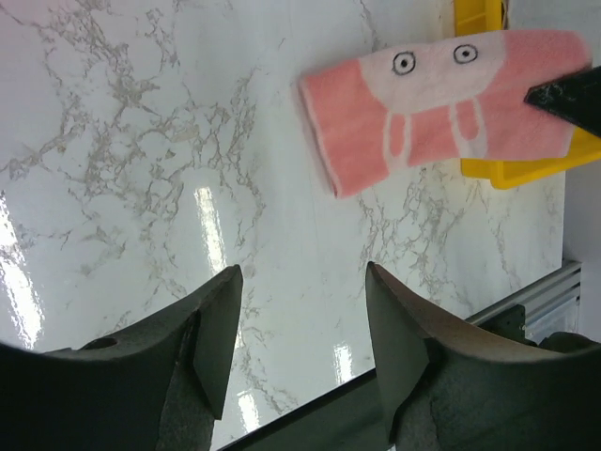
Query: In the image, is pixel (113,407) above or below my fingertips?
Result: In the image, pixel (113,407) is below the fingertips.
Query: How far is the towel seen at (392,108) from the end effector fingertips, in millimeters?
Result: Around 249 mm to the towel seen at (392,108).
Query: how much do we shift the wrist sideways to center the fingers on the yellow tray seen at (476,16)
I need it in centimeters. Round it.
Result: It comes to 19 cm to the right.
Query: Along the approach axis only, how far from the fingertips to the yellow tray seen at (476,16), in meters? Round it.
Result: 0.36 m.
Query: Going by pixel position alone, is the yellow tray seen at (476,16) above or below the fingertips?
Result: In the photo, the yellow tray seen at (476,16) is above the fingertips.
